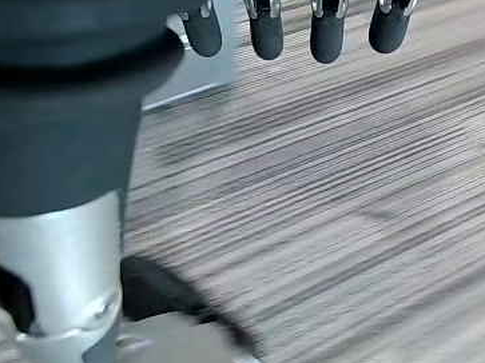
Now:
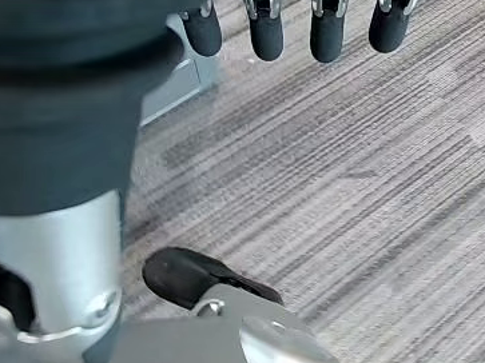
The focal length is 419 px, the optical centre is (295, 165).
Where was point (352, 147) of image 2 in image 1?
[371, 182]
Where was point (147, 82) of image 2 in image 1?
on the gripper
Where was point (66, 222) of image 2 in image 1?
on the gripper
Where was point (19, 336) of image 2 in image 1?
on the gripper
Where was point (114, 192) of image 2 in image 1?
on the gripper
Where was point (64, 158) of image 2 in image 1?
on the gripper
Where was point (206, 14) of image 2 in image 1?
on the gripper
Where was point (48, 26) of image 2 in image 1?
on the gripper
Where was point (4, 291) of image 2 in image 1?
on the gripper
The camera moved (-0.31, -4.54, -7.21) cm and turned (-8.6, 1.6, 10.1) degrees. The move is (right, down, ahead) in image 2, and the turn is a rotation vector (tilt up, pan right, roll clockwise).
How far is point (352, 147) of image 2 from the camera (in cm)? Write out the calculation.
Same point in image 1: (371, 182)
Lens distortion: small
Corrected for the turn = (371, 182) rotated by (8.6, -1.6, -10.1) degrees = (356, 107)
Parallax in y = 107 − 147 = -40 px
Pixels from centre = 107 − 165 = -58 px
Depth = (focal length × move down − pixels from centre × move ahead) / parallax = (419 × (-4.54) − (-58) × (-7.21)) / (-40) = (-1902.26 − 418.18) / (-40) = -2320.44 / (-40) = 58.0 cm
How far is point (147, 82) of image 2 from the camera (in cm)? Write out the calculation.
Same point in image 1: it moves with the camera, so can't triangulate
Estimated depth ≈ 6.6 cm
